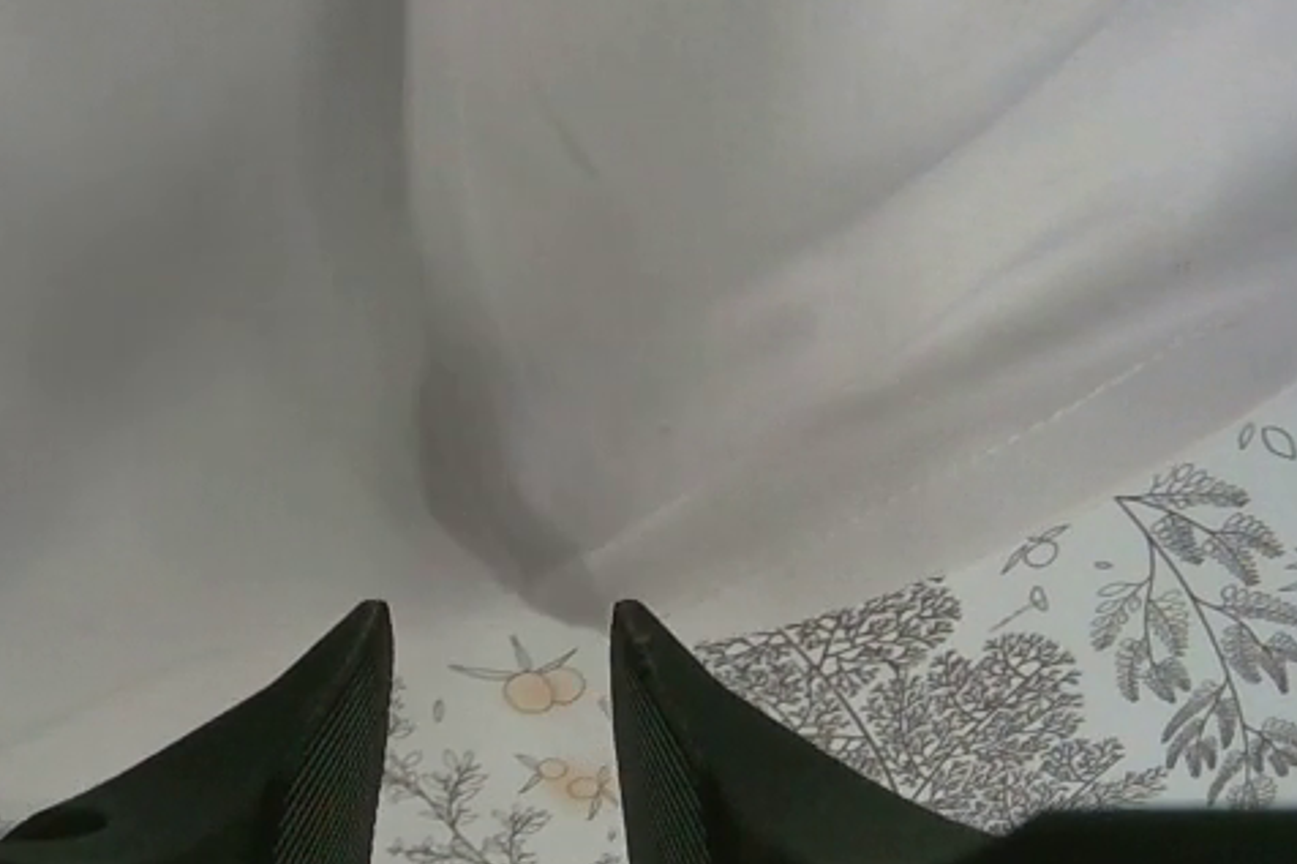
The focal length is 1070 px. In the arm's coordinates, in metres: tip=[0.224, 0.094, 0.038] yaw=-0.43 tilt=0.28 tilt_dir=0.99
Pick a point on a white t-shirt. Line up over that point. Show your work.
White t-shirt: pixel (453, 145)
Where the gripper would land: (492, 499)
Offset right in the image ≈ -0.005 m
Offset up in the image ≈ 0.057 m
Image right, in the arm's axes = (cos(yaw), sin(yaw)) = (cos(-0.43), sin(-0.43)) = (0.909, -0.417)
Image up, in the arm's axes = (-sin(yaw), cos(yaw)) = (0.417, 0.909)
Move = offset right * image right + offset up * image up = -0.005 * (0.909, -0.417) + 0.057 * (0.417, 0.909) = (0.019, 0.054) m
New position = tip + move = (0.224, 0.094) + (0.019, 0.054) = (0.243, 0.148) m
Length of the move = sqrt(0.019^2 + 0.054^2) = 0.057 m
Lined up before moving (within 0.02 m)? 0.057 >= 0.02, so no
